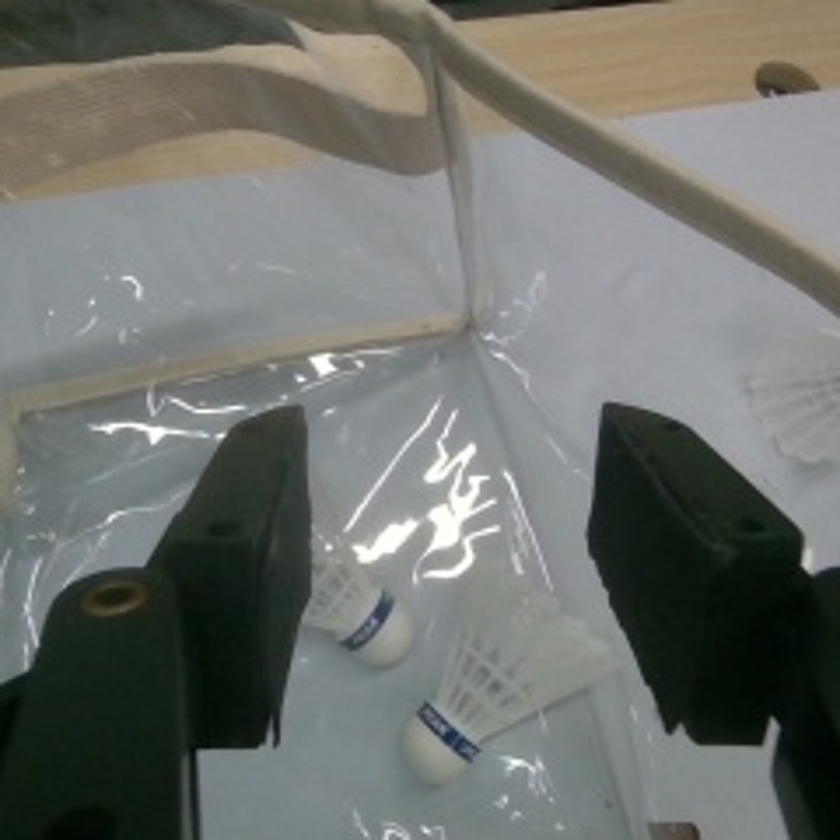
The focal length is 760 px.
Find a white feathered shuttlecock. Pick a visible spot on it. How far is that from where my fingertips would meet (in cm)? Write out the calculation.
Where the fingertips would meet: pixel (444, 470), depth ~ 11.4 cm
White feathered shuttlecock: pixel (355, 607), depth ~ 28.9 cm
Forward = object depth - fingertip depth = 28.9 - 11.4 = 17.5 cm
Right of the fingertips ~ -1.9 cm
Down from the fingertips ~ 6.4 cm
Total distance = sqrt(forward**2 + right**2 + down**2) = sqrt(17.5**2 + (-1.9)**2 + 6.4**2) = 18.7 cm
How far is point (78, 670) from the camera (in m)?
0.060
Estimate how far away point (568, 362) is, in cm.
36.1
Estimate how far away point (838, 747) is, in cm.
6.3
